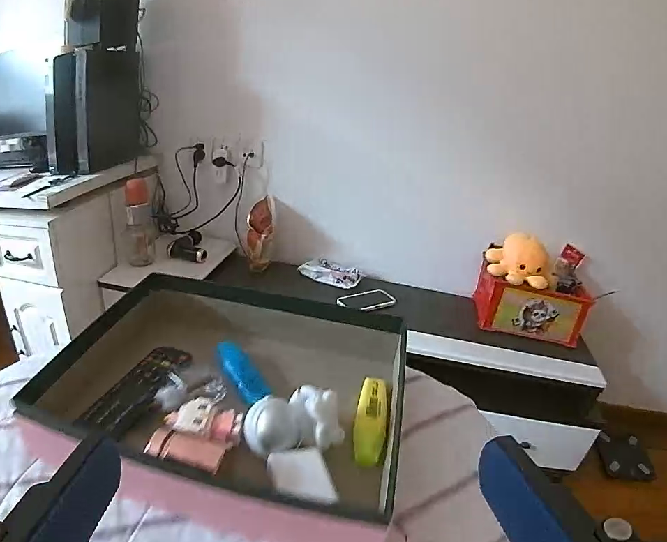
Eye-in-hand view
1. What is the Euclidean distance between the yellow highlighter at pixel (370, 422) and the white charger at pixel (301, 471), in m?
about 0.080 m
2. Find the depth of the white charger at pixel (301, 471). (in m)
about 0.265 m
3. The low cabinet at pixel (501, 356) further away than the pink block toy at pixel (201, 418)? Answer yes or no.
yes
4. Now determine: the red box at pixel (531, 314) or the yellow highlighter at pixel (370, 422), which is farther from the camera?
the red box
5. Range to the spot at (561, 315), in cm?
about 109.0 cm
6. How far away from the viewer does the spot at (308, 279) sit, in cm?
about 128.7 cm
